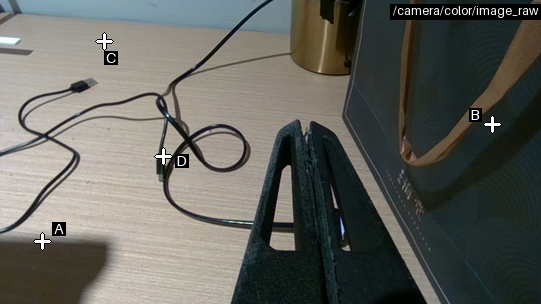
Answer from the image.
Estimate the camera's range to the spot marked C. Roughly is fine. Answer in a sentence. From the viewpoint of this photo, the spot marked C is 60 cm away.
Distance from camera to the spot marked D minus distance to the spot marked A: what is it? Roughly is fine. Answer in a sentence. How much farther the spot marked D is than the spot marked A from the camera: 7 cm.
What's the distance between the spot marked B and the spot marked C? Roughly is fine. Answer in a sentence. The straight-line distance between the spot marked B and the spot marked C is 57 cm.
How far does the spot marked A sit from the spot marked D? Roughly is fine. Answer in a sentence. The vector from the spot marked D to the spot marked A has a length of 13 cm.
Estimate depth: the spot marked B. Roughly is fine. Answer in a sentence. The spot marked B has a depth from the camera of 22 cm.
